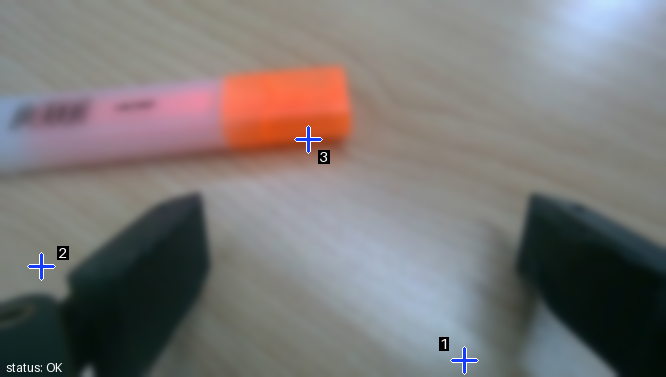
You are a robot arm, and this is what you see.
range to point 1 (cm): 8.8
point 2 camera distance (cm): 9.9
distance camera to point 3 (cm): 11.1
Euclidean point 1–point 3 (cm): 7.7
